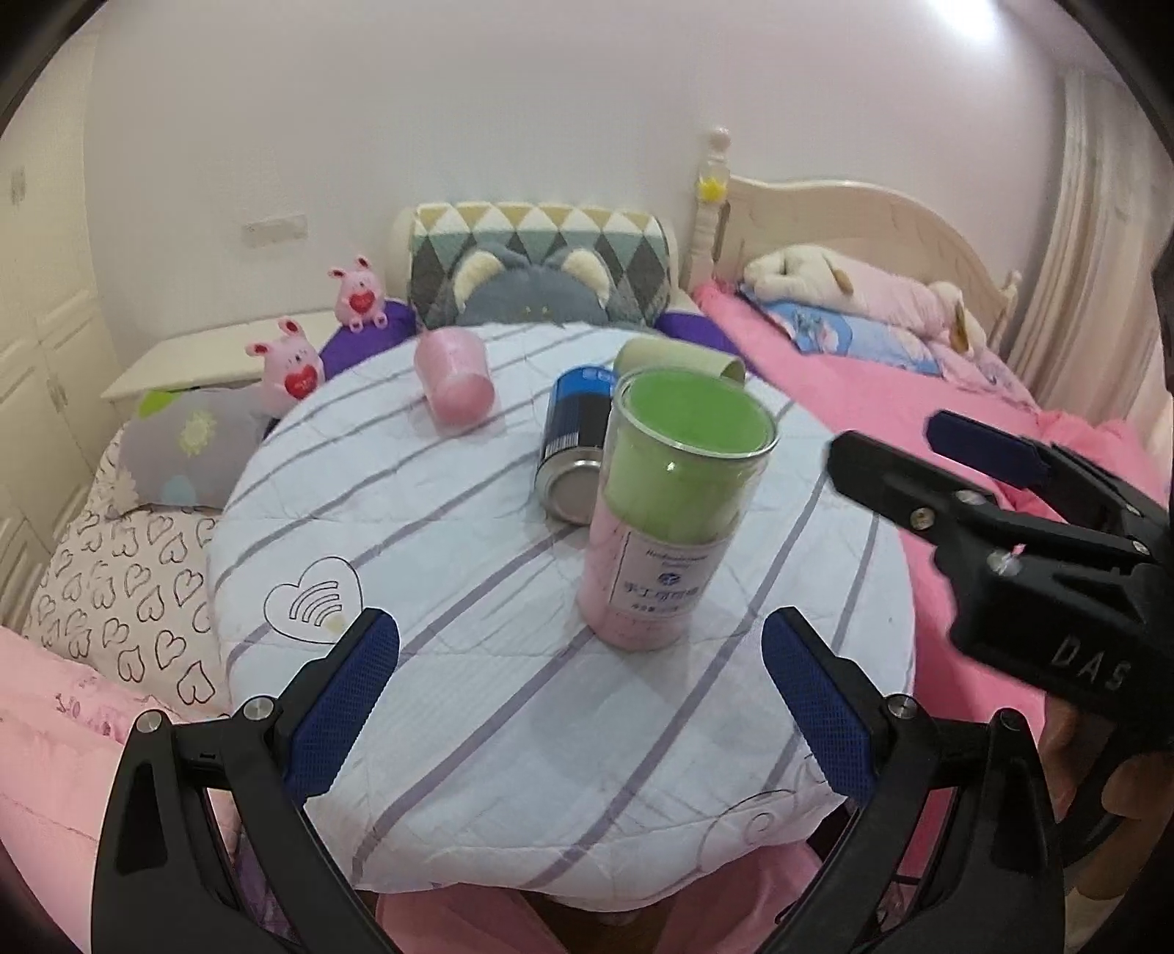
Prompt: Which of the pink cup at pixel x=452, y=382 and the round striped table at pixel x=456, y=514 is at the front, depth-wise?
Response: The round striped table

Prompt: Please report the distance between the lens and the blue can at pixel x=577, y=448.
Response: 25.9 centimeters

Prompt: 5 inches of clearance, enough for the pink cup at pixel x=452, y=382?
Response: Yes

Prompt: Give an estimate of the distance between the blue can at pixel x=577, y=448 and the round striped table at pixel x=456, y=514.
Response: 9.4 centimeters

